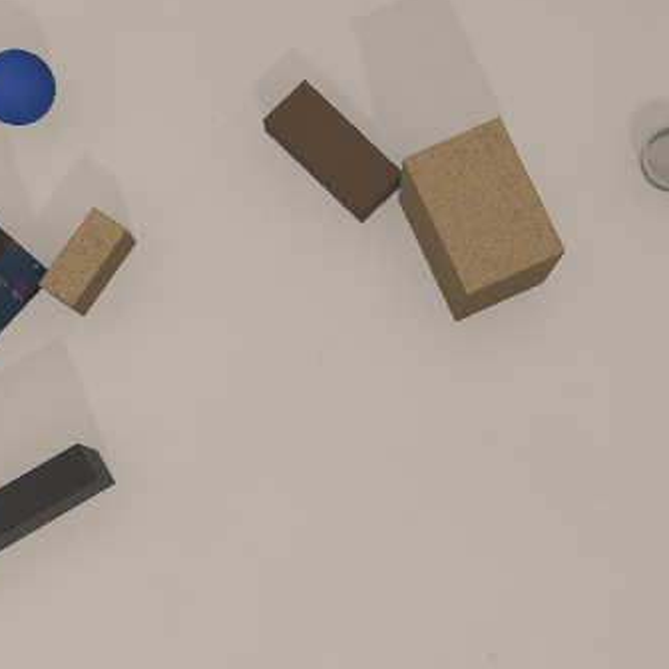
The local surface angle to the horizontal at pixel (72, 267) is 0 deg.
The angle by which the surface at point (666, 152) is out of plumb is 90 deg.
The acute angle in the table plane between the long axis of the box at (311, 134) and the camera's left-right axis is 45 deg.
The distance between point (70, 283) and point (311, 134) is 6.2 inches.
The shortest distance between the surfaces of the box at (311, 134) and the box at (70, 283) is 3.9 inches.
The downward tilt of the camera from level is 81 deg.
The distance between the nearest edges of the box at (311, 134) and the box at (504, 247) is 0.2 inches.
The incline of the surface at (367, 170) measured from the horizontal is 0 deg.
